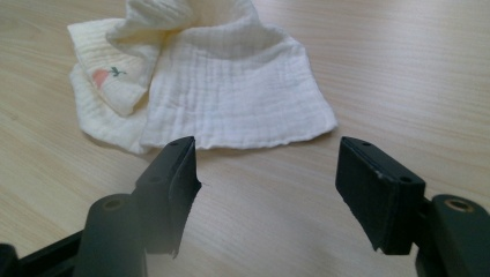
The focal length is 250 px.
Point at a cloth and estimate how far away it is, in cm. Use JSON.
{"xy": [231, 87], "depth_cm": 21.1}
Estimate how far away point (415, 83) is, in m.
0.195
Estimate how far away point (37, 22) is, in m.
0.327
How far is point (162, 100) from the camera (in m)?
0.192
